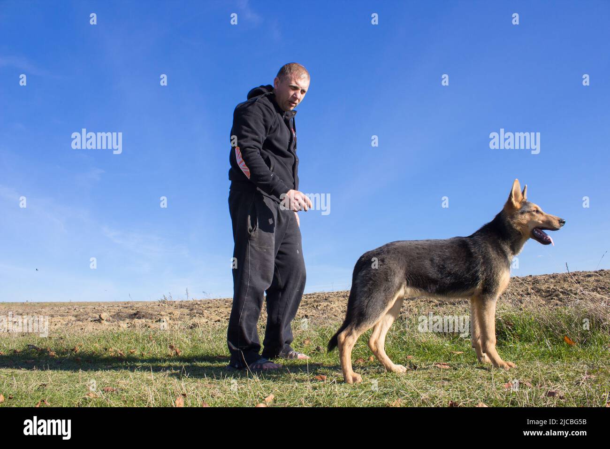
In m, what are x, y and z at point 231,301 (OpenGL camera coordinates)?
(-2.27, -2.37, -13.16)

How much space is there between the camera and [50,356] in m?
7.21

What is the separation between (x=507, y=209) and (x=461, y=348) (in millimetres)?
2009

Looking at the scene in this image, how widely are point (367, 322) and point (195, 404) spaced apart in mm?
1825

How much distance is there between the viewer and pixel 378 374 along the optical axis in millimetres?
4617

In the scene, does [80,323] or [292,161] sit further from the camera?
[80,323]

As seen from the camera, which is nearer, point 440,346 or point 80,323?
point 440,346

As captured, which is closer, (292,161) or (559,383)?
(559,383)

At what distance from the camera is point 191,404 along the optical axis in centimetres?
355

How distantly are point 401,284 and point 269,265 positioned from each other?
166 centimetres

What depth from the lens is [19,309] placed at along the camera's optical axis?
15.0 meters

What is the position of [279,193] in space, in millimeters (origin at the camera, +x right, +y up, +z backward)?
(-295, 354, -4910)

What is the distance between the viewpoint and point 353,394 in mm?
3760

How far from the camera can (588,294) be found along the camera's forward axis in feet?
23.2

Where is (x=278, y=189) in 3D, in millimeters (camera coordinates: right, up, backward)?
(-305, 396, -4898)

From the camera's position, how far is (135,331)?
8.02 meters

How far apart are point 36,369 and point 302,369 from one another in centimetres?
390

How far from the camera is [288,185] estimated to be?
18.3 ft

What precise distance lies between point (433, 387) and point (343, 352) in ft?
2.97

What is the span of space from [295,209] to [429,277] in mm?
1675

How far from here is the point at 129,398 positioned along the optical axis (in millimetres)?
3842
